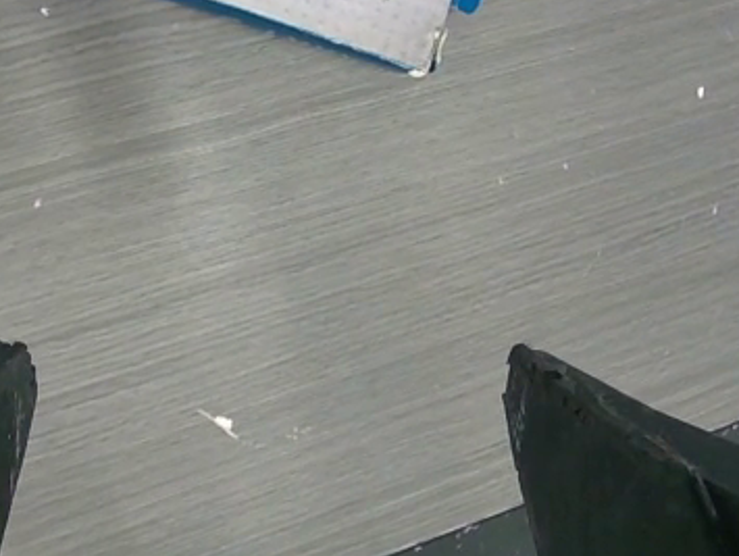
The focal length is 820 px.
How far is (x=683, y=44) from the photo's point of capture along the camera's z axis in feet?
1.310

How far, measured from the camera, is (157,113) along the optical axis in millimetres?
316

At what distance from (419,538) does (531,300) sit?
133mm

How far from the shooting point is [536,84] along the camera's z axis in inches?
14.78

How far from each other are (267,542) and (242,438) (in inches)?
2.26

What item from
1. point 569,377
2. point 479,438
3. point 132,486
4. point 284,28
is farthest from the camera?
point 479,438

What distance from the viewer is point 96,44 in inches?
11.82

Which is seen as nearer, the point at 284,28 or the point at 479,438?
the point at 284,28

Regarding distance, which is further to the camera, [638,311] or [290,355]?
[638,311]

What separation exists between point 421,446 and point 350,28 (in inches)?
8.11

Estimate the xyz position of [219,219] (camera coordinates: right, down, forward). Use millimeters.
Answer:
(-63, -24, 337)

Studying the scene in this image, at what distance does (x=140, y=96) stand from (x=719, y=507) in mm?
276

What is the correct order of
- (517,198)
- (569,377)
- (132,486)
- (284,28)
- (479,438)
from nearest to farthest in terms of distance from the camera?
(569,377) → (284,28) → (132,486) → (517,198) → (479,438)

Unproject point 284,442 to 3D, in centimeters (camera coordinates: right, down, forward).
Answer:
(-4.0, 7.6, 37.8)

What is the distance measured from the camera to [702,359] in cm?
45.9

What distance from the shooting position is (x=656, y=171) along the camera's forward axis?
1.356ft

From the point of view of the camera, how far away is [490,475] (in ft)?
1.403

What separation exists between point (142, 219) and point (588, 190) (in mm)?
211

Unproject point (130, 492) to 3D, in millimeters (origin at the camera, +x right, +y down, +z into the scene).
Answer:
(-106, 95, 356)

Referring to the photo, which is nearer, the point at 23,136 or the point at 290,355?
the point at 23,136

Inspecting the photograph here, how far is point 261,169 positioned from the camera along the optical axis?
1.109 feet

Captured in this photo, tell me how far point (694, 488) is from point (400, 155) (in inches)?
11.20

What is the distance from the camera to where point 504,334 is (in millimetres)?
407
